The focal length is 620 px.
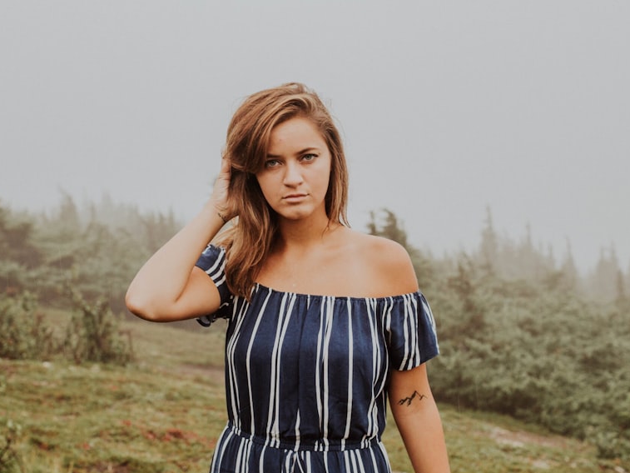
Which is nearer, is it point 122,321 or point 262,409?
point 262,409

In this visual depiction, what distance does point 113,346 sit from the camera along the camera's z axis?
34.1ft

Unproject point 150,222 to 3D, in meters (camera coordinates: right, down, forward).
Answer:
(-6.23, -0.52, 23.10)

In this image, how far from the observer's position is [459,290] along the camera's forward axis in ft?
38.1

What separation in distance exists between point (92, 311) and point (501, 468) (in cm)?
682

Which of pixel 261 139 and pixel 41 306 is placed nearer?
pixel 261 139

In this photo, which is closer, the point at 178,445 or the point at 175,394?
the point at 178,445

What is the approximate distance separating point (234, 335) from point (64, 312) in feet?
46.9

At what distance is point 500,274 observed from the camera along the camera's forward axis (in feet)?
52.8

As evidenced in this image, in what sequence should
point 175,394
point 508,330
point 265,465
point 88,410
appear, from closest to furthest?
point 265,465 → point 88,410 → point 175,394 → point 508,330

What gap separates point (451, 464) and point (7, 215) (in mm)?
14405

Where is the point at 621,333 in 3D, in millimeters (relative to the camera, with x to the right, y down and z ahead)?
(5489, 1737, 11554)

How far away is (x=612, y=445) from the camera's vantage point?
7.97 meters

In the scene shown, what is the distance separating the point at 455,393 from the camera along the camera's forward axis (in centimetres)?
1024

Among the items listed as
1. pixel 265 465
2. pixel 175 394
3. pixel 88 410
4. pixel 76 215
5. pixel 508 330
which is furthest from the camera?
pixel 76 215

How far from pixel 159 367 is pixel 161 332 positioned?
10.3 feet

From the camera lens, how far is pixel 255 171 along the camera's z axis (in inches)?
62.0

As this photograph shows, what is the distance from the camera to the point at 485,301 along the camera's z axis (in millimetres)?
11317

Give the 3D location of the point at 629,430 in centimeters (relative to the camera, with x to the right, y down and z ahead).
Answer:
(369, 228, 759)

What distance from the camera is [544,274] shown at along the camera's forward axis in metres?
17.1

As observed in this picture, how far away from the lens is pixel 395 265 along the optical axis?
166 cm

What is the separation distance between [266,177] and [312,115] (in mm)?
202

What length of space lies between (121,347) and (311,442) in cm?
961
